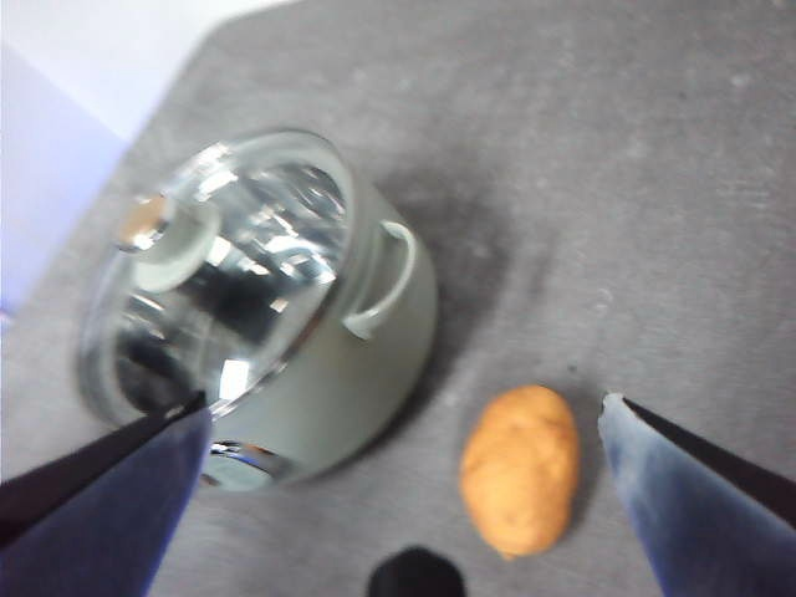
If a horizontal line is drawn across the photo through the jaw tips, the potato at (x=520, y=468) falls below it.
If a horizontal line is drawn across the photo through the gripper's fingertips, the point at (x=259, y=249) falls above it.
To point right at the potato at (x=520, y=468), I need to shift 62 mm to the right and 126 mm down.
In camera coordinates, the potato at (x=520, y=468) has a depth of 307 mm.
